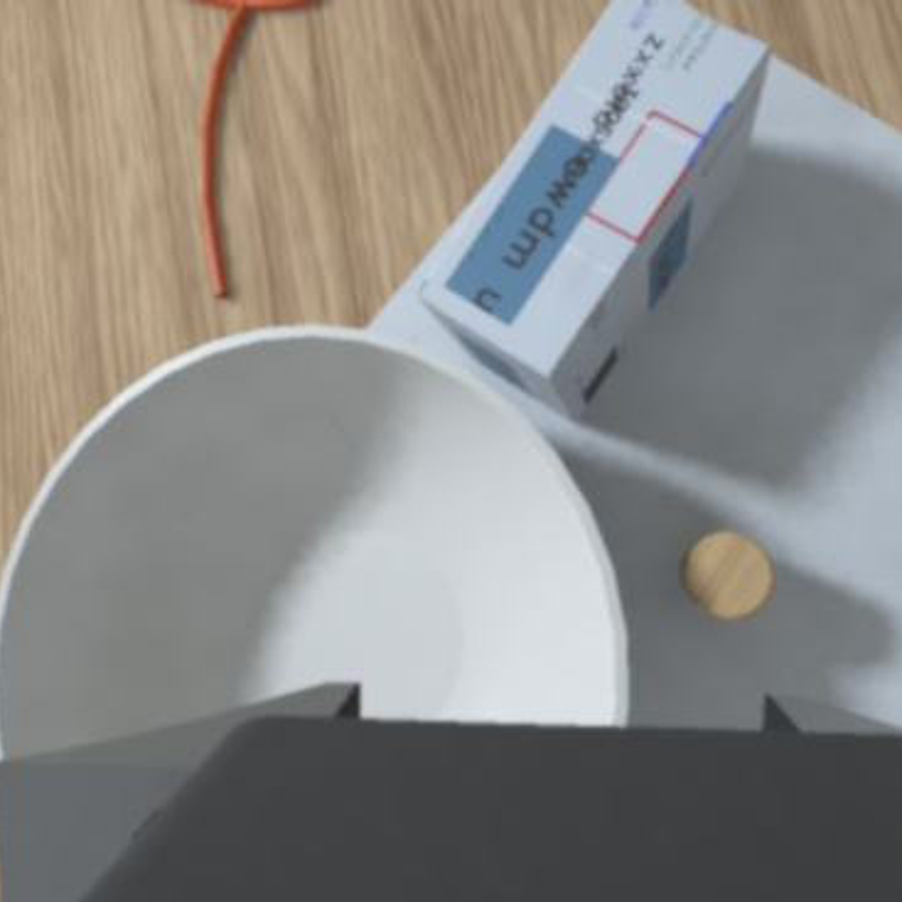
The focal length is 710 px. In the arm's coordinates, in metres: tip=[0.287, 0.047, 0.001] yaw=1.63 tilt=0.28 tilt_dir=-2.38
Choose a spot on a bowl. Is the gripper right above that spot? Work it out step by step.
Bowl: at (303, 551)
Where the gripper would land: (594, 652)
Error right in the image ≈ -0.101 m
Error up in the image ≈ 0.024 m
Image right, in the arm's axes = (cos(yaw), sin(yaw)) = (cos(1.63), sin(1.63)) = (-0.059, 0.998)
Image up, in the arm's axes = (-sin(yaw), cos(yaw)) = (-0.998, -0.059)
Move = error right × image right + error up × image up = -0.101 × (-0.059, 0.998) + 0.024 × (-0.998, -0.059) = (-0.018, -0.102) m
Goal = tip + move = (0.287, 0.047) + (-0.018, -0.102) = (0.269, -0.055) m
Length of the move = √((-0.018)² + (-0.102)²) = 0.104 m
Lined up (within 0.02 m)? 0.104 ≥ 0.02, so no
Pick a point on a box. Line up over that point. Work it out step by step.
Box: at (600, 200)
Where the gripper would land: (594, 652)
Error right in the image ≈ 0.002 m
Error up in the image ≈ 0.112 m
Image right, in the arm's axes = (cos(yaw), sin(yaw)) = (cos(1.63), sin(1.63)) = (-0.059, 0.998)
Image up, in the arm's axes = (-sin(yaw), cos(yaw)) = (-0.998, -0.059)
Move = error right × image right + error up × image up = 0.002 × (-0.059, 0.998) + 0.112 × (-0.998, -0.059) = (-0.112, -0.005) m
Goal = tip + move = (0.287, 0.047) + (-0.112, -0.005) = (0.175, 0.042) m
Length of the move = √((-0.112)² + (-0.005)²) = 0.112 m
Lined up before the move (within 0.02 m)? 0.112 ≥ 0.02, so no
